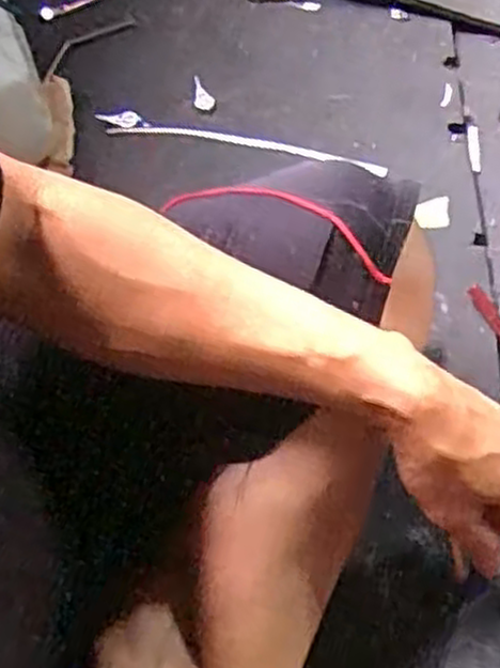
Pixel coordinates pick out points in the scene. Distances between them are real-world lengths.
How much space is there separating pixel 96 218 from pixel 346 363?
0.147m

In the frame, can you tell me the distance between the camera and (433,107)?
762mm

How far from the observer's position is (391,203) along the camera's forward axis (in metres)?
0.472

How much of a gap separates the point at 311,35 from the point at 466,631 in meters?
0.571

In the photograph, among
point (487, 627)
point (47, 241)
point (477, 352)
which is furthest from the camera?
point (477, 352)

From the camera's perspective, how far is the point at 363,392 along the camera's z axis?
430mm

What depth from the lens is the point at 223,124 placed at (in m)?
0.761

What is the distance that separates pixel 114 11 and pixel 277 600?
2.041ft

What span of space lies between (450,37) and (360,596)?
1.790ft

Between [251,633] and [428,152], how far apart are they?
17.36 inches

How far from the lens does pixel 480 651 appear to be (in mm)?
537

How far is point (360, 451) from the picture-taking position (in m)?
0.462

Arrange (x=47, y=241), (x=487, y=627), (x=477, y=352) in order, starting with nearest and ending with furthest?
(x=47, y=241) < (x=487, y=627) < (x=477, y=352)

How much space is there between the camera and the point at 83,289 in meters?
0.426

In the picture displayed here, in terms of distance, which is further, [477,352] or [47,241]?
[477,352]

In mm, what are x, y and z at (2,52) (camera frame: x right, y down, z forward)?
(-203, -233, 691)

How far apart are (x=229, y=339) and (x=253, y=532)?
0.122m

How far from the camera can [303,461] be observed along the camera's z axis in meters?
0.469

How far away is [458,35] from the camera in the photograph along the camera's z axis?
0.816 m

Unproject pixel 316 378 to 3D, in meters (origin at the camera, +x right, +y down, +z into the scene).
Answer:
(0.035, 0.022, 0.432)

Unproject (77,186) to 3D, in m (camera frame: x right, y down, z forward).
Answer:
(-0.088, -0.077, 0.435)
